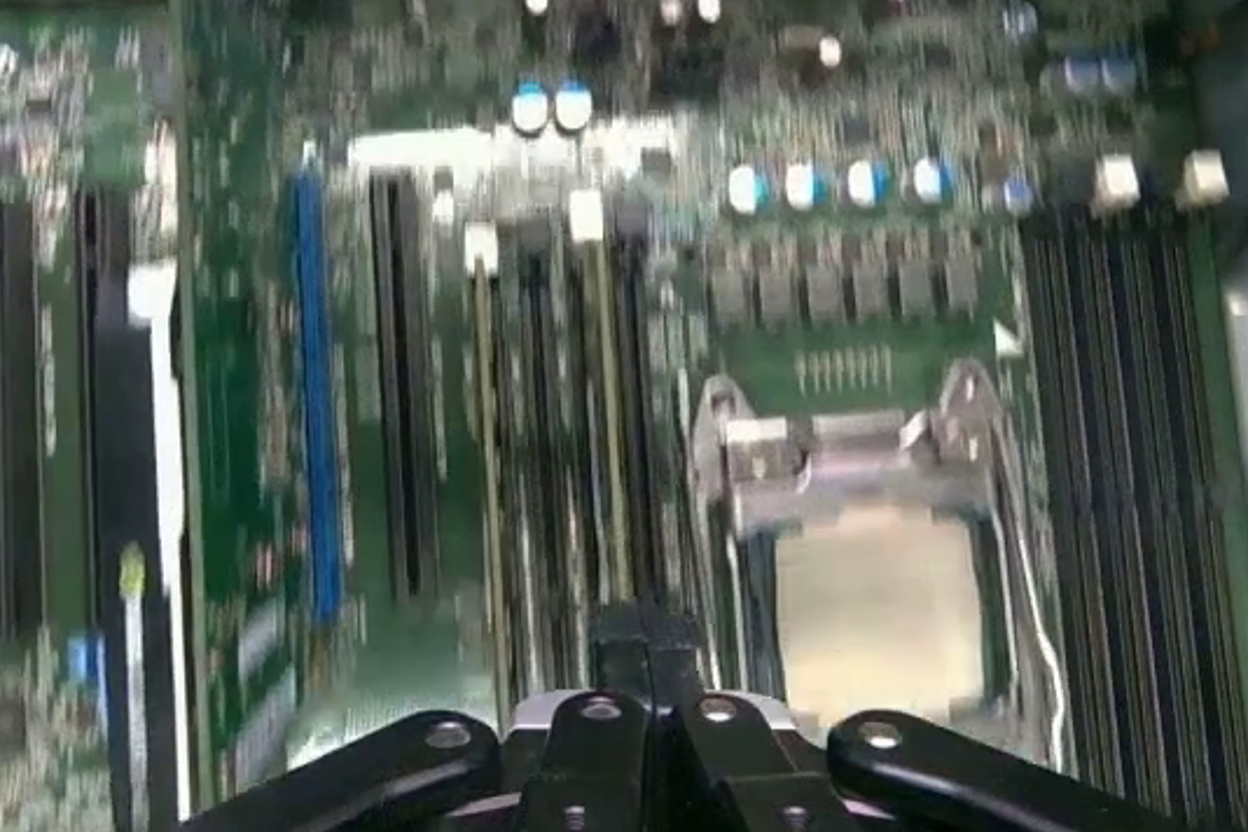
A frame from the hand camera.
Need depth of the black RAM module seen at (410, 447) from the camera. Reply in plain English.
0.195 m or so.

